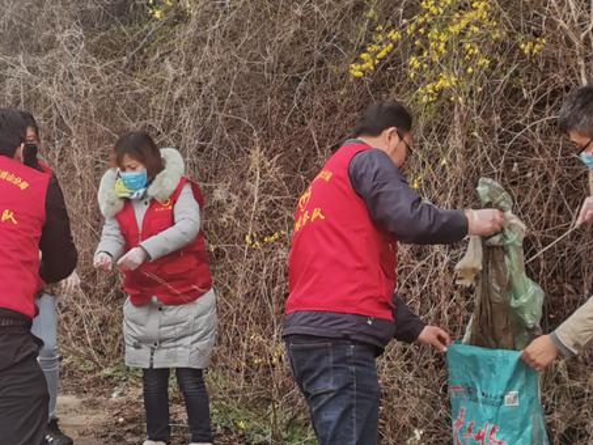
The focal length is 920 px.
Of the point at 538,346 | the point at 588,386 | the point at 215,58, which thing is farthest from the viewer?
the point at 215,58

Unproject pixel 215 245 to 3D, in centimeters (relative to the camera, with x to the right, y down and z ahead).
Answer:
(-59, 17, 664)

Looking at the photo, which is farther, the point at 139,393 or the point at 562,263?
the point at 139,393

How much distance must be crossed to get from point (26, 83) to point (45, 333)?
4.44 meters

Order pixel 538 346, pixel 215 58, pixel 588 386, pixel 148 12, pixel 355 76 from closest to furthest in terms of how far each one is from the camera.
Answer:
pixel 538 346 → pixel 588 386 → pixel 355 76 → pixel 215 58 → pixel 148 12

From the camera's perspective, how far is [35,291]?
3.43 m

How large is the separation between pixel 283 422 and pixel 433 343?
2059 millimetres

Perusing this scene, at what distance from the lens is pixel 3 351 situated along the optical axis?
320 centimetres

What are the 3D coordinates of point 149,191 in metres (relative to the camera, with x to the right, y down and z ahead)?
(-0.73, -0.15, 4.64)

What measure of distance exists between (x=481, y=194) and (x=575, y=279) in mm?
1497

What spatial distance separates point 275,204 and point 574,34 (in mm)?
2508

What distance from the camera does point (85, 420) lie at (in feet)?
19.4

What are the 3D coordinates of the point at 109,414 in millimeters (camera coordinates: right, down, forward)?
(-1247, 1279, 6026)

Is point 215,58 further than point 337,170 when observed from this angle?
Yes

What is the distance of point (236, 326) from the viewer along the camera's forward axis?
6.03 m

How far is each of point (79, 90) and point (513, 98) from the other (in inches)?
169

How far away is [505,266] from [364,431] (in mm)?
846

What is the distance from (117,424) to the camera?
581 cm

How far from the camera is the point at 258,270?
6.02 meters

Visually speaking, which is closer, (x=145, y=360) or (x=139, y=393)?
(x=145, y=360)

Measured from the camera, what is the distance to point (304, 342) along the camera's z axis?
3.20 m

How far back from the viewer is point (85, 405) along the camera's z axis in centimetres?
624

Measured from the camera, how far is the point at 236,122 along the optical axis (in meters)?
6.96
